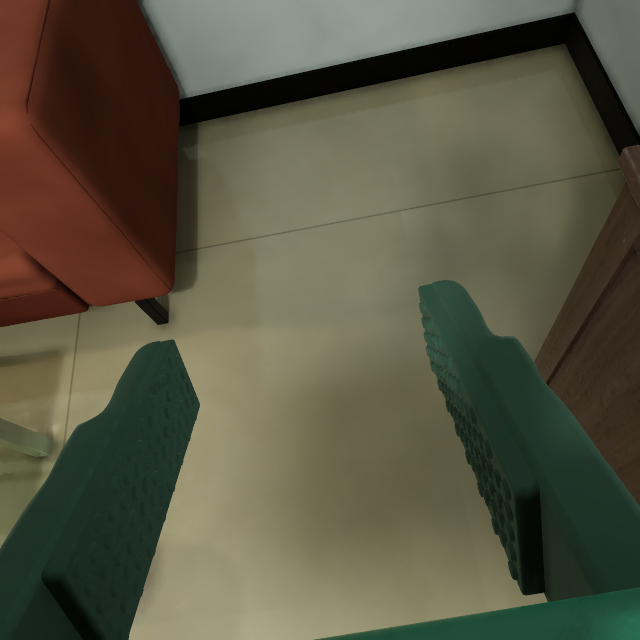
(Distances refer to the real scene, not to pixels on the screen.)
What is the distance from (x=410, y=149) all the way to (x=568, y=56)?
60.9 cm

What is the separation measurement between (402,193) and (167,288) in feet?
2.404

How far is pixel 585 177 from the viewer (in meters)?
1.487

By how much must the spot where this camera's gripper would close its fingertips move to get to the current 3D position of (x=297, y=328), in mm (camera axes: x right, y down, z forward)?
(-56, 19, 1284)

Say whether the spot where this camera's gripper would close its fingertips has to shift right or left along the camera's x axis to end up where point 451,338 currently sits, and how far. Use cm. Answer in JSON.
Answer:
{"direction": "right", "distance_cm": 3.1}

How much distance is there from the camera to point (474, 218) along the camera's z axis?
1489 millimetres

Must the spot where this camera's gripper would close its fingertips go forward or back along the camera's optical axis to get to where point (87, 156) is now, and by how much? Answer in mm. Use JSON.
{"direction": "forward", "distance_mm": 872}

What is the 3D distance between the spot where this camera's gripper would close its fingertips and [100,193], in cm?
103.2

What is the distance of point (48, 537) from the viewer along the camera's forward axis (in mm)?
81

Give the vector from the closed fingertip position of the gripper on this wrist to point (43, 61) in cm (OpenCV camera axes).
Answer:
(-48.1, -45.8, 78.3)

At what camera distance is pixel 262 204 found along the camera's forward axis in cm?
164.2

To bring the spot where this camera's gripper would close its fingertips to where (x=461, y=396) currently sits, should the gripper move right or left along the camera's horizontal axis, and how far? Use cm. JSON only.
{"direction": "right", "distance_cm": 3.1}

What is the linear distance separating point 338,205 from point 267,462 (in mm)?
776

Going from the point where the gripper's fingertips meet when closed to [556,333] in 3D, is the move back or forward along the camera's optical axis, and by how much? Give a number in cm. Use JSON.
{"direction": "forward", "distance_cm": 71.1}

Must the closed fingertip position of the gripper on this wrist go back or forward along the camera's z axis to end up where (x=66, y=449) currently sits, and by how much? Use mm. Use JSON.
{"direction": "back", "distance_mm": 44}

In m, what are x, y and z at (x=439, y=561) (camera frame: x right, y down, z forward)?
(0.254, 0.513, 1.126)

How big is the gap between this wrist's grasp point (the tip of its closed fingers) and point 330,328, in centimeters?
126.7

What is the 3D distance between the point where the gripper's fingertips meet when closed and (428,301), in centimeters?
3.9

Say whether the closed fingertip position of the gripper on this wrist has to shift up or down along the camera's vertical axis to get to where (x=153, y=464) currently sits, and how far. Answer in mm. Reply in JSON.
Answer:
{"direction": "down", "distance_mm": 26}

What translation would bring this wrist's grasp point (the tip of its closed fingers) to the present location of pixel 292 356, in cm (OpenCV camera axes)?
(-6.8, 9.2, 125.0)
